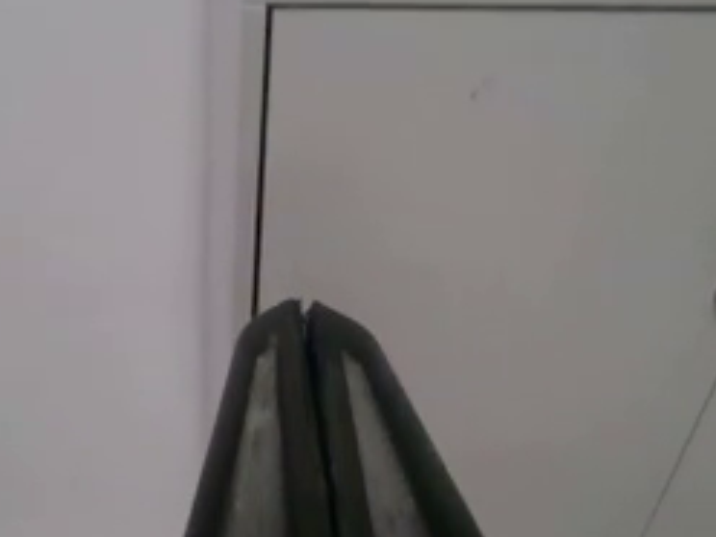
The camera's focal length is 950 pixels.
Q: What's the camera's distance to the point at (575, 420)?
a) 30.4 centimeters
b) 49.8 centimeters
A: b
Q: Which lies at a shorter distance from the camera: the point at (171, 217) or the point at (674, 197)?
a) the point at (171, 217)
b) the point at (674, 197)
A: b
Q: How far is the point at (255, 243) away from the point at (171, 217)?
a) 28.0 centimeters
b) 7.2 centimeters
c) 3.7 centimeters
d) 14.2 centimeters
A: a
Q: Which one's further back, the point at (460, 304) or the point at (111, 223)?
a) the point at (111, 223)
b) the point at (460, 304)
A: a
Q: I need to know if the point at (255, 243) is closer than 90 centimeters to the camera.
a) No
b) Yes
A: b
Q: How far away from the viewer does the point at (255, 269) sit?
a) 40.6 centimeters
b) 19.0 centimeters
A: a
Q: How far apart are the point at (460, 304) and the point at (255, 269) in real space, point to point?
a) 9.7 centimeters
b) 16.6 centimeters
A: a
